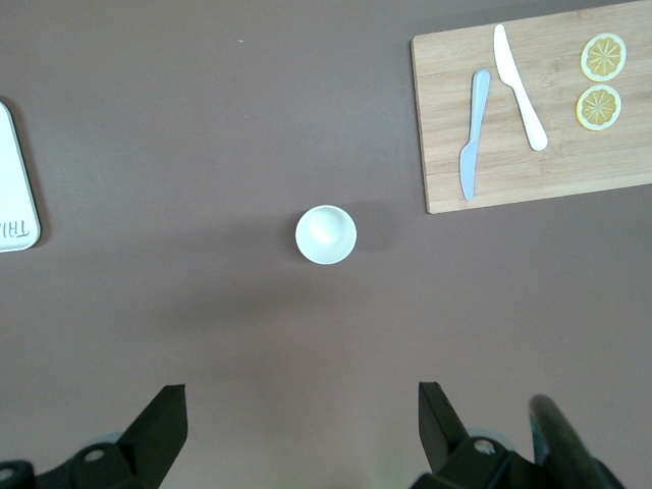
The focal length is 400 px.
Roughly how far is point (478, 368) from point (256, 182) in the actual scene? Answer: 44.6 centimeters
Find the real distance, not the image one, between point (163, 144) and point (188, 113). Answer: 5.7 centimeters
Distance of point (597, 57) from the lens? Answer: 52.2 centimeters
